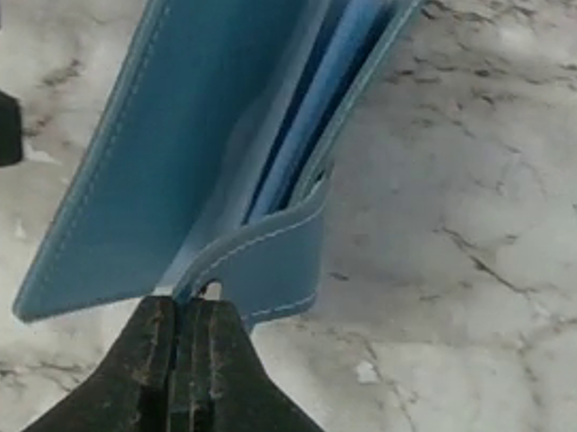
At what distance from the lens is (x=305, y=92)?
0.622ft

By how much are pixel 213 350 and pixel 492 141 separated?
141 millimetres

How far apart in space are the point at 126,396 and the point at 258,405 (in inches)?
0.56

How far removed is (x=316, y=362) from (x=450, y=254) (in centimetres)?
4.9

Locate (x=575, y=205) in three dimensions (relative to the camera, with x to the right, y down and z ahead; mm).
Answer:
(70, -3, 231)

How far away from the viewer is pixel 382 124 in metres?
0.249

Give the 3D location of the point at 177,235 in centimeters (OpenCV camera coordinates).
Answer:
(-2.3, 0.4, 19.3)

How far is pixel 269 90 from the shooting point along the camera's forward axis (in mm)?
192

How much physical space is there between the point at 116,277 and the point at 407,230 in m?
0.090

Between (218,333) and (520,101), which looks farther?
(520,101)

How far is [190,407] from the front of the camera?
97 millimetres

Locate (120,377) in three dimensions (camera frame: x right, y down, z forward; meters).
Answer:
(-0.019, 0.018, 0.105)

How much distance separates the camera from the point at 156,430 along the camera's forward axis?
9.3cm

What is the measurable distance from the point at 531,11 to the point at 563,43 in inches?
0.45

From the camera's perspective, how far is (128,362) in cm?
11.1

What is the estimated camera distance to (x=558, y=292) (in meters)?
0.234

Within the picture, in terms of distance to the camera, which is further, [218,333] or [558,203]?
[558,203]

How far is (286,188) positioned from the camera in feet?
0.603

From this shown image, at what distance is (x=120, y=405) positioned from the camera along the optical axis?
9.6cm
